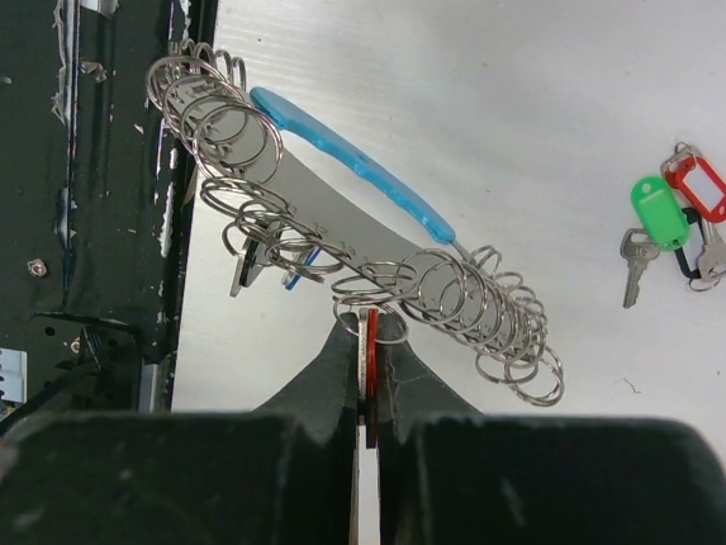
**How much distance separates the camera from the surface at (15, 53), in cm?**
Roughly 27.3 centimeters.

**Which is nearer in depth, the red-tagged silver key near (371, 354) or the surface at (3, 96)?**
The red-tagged silver key near (371, 354) is closer to the camera.

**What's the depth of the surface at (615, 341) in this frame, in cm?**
Estimated at 32.2 centimeters.

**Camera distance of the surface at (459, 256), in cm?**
It's 30.7 centimeters away.

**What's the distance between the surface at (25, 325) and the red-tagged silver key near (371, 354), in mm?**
My estimate is 306 millimeters.

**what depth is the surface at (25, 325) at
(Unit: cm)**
The depth is 32.2 centimeters.

